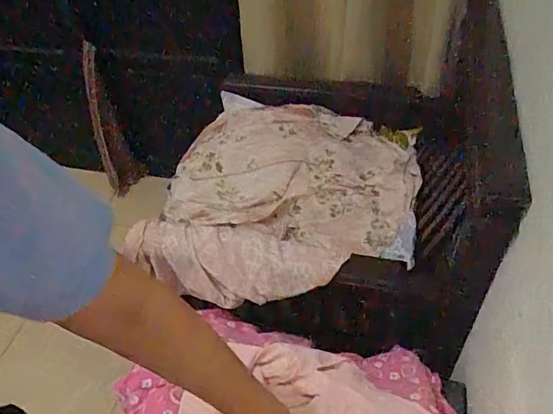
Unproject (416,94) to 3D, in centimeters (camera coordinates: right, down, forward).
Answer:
(35.1, -28.3, 121.4)

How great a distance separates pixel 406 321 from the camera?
887 mm

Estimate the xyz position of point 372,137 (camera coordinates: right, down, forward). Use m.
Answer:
(0.261, -0.189, 1.316)

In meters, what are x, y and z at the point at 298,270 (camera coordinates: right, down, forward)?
(0.040, 0.114, 0.870)

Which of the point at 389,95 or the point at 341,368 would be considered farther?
the point at 389,95

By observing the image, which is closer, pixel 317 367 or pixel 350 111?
pixel 317 367

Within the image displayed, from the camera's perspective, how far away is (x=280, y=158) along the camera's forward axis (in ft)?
4.09

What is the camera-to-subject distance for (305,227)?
1.07 m

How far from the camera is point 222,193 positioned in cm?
123.5

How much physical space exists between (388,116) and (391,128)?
41 millimetres

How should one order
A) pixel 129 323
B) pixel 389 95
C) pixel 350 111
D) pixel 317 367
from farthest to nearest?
pixel 350 111 → pixel 389 95 → pixel 317 367 → pixel 129 323

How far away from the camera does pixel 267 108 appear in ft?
4.59

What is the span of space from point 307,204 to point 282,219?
0.342 feet

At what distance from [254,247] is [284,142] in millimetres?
517

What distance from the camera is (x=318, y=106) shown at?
4.405ft

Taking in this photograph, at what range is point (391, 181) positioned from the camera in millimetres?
1156

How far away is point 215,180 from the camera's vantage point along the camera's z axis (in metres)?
1.26

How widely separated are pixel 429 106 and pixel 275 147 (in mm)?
414

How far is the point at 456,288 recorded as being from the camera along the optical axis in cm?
85.9

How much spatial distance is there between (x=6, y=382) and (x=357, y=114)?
40.88 inches

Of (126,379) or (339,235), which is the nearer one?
(126,379)

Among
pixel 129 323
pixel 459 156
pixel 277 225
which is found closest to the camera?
pixel 129 323

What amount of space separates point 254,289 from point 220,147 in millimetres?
590
